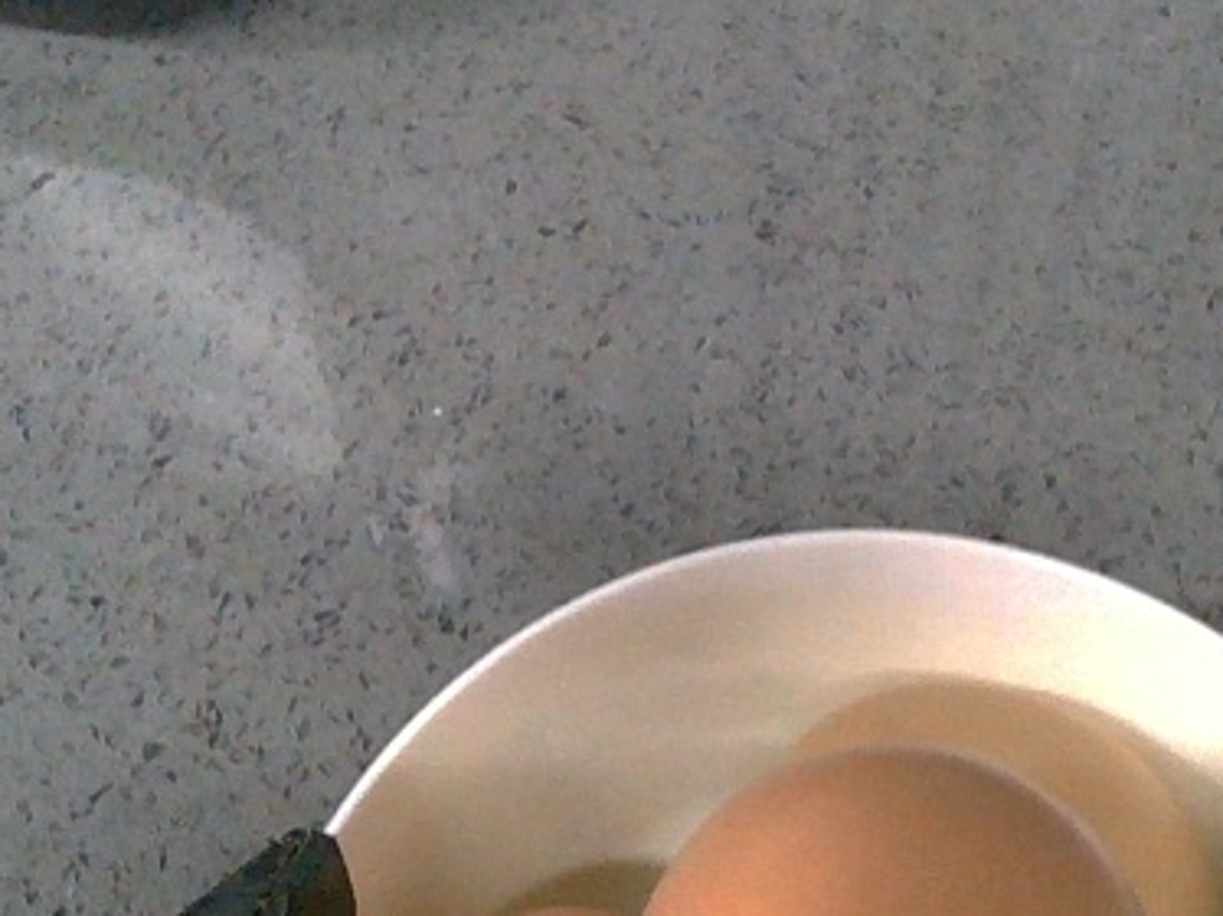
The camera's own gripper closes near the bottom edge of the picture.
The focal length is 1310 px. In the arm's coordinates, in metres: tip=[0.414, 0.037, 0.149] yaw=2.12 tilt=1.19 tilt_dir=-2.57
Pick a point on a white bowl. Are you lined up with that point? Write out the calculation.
White bowl: at (564, 763)
Where the gripper would land, going straight down: (847, 874)
Error right in the picture ~ -0.029 m
Error up in the picture ~ 0.029 m
Picture right, in the arm's axes = (cos(yaw), sin(yaw)) = (cos(2.12), sin(2.12)) = (-0.522, 0.853)
Picture up, in the arm's axes = (-sin(yaw), cos(yaw)) = (-0.853, -0.522)
Move = error right * picture right + error up * picture up = -0.029 * (-0.522, 0.853) + 0.029 * (-0.853, -0.522) = (-0.010, -0.040) m
Goal = tip + move = (0.414, 0.037) + (-0.010, -0.040) = (0.404, -0.003) m
Length of the move = sqrt((-0.010)**2 + (-0.040)**2) = 0.041 m
Lined up (within 0.02 m)? 0.041 >= 0.02, so no
